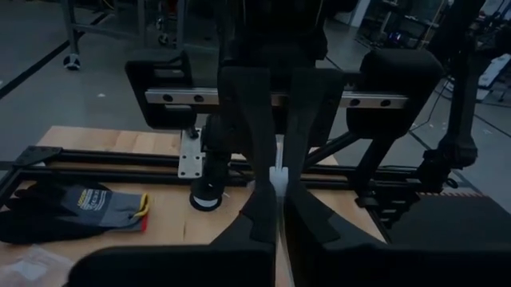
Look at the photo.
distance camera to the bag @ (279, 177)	11 cm
